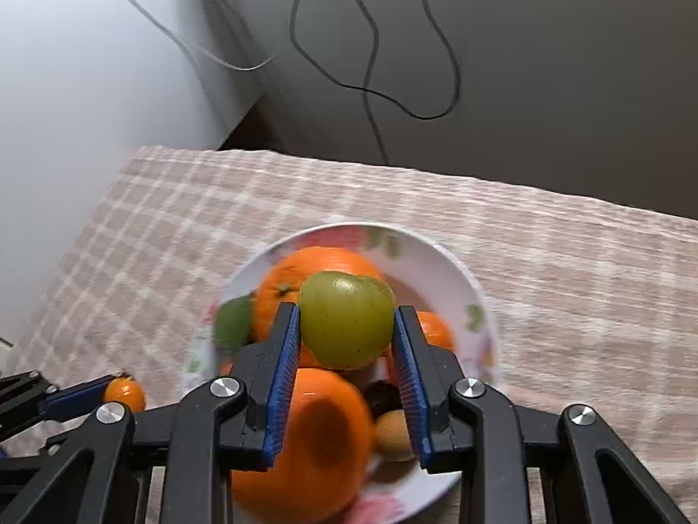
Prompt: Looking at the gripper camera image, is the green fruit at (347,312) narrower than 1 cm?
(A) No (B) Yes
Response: A

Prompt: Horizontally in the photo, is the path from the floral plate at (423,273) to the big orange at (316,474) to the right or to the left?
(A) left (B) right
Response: A

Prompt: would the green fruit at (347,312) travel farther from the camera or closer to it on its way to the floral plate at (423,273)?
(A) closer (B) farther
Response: B

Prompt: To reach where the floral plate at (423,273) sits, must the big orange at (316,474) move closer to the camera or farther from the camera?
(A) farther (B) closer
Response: A

